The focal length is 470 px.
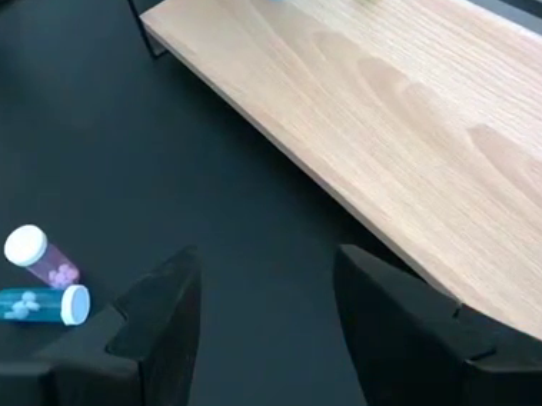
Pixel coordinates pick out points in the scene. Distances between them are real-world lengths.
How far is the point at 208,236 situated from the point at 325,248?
0.276ft

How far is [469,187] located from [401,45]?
0.130 m

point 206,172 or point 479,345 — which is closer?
point 479,345

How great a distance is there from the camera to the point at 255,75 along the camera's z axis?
357 mm

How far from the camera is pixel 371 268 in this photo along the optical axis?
0.093m

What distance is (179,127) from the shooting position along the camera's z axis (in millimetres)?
393

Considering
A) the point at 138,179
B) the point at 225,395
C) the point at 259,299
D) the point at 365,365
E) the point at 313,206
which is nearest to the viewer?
the point at 365,365

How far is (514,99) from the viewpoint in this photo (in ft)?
1.040

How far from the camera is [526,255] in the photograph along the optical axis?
263 mm

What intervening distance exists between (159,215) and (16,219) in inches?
4.91

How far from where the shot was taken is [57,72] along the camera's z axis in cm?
44.9

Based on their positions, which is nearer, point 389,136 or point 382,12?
point 389,136

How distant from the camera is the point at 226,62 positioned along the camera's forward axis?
367 millimetres

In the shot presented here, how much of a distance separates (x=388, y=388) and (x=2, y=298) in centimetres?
30.8

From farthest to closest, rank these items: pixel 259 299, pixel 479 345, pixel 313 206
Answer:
pixel 313 206, pixel 259 299, pixel 479 345

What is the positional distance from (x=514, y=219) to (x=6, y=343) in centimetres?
33.5

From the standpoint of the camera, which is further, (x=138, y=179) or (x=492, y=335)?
(x=138, y=179)

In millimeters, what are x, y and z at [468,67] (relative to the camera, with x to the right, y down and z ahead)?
(137, -95, 335)

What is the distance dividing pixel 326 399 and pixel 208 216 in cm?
14.8

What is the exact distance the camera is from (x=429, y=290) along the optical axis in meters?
0.083

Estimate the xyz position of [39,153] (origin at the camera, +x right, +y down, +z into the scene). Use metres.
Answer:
(-0.209, -0.044, 0.395)

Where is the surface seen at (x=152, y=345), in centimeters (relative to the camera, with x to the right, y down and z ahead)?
(-1.6, 1.9, 6.1)

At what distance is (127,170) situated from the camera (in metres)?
0.375
